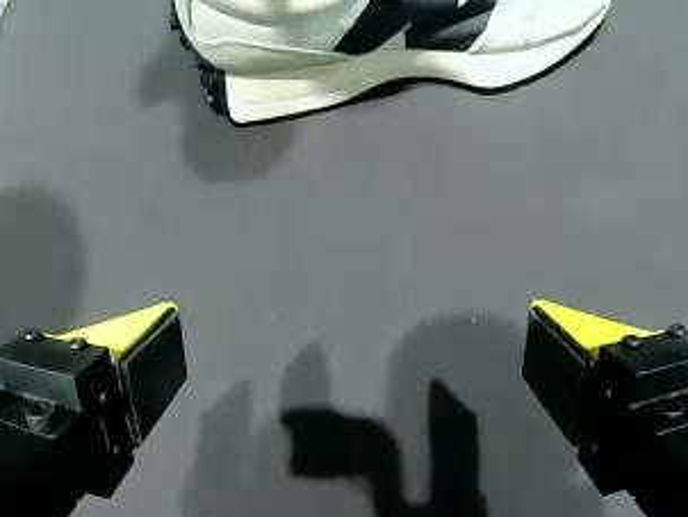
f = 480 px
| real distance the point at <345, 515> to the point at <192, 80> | 272 mm. |
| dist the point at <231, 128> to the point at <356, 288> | 123 mm. |
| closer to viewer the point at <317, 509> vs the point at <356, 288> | The point at <317, 509>. |
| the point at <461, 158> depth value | 261 mm. |
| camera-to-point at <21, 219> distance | 268 mm. |
